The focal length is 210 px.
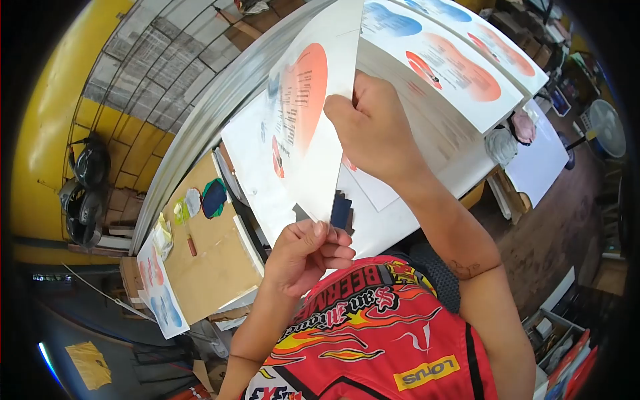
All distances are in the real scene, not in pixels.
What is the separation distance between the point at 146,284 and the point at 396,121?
172.1cm

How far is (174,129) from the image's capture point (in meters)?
0.787

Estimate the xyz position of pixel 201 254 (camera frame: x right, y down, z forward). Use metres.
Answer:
(-0.594, 0.213, 0.853)

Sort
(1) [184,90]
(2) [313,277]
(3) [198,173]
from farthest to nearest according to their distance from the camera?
(3) [198,173], (1) [184,90], (2) [313,277]

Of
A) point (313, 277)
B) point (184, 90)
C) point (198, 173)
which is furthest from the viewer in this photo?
point (198, 173)

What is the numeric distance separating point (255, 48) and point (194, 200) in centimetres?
76.4

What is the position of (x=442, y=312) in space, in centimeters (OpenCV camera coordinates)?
(14.4, 12.4, 19.4)

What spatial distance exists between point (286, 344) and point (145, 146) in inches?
46.22

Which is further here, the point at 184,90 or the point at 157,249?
the point at 157,249

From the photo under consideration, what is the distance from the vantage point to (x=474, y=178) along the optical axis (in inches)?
20.54

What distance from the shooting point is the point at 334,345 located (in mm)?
211

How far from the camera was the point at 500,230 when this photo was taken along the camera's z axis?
0.997 meters

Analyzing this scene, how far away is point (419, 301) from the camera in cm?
23.6

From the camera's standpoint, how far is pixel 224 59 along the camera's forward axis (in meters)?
0.616

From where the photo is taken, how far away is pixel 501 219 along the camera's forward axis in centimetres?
101.6

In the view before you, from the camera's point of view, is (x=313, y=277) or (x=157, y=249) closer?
(x=313, y=277)

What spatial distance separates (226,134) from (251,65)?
335 millimetres

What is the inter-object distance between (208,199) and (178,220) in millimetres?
270

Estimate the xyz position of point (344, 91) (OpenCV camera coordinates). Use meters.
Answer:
(0.019, -0.110, 0.165)

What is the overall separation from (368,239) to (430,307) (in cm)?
38.4

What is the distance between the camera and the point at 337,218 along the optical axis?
0.620m

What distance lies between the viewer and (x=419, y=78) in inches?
15.64
